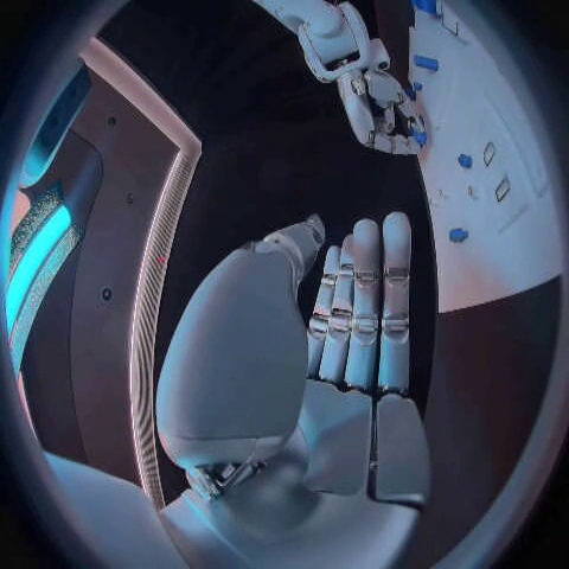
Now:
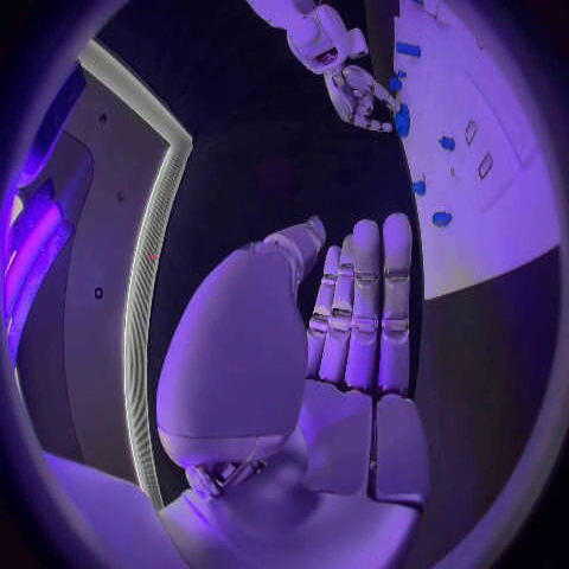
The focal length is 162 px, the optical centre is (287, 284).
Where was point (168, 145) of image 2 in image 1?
[178, 149]
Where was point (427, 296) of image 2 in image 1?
[442, 310]
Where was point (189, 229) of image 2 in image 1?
[198, 233]
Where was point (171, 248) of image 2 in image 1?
[180, 252]
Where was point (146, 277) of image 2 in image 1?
[154, 280]
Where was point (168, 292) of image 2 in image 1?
[177, 295]
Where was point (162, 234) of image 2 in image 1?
[172, 236]
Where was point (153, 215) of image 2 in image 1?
[162, 218]
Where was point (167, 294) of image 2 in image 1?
[176, 298]
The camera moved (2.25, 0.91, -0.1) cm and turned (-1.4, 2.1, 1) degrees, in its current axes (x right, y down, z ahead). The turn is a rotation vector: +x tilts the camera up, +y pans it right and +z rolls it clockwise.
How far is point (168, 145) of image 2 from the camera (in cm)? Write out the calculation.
Match in image 1: (178, 149)
Lens distortion: too large to triangulate
Estimated depth ≈ 96.8 cm
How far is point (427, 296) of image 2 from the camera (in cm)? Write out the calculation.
Match in image 1: (442, 310)
Lens distortion: too large to triangulate
Estimated depth ≈ 21.5 cm
